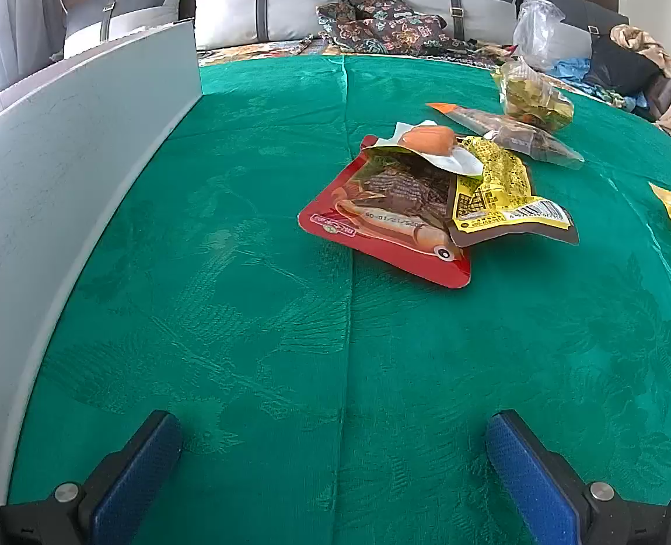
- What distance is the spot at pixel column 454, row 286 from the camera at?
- Approximately 14.8 centimetres
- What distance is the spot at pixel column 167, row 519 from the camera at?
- Approximately 8.6 centimetres
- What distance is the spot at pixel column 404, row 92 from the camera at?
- Approximately 36.2 centimetres
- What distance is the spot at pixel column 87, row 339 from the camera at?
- Approximately 13.4 centimetres
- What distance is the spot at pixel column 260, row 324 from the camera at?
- Approximately 14.1 centimetres
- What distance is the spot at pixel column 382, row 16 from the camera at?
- Approximately 98.7 centimetres
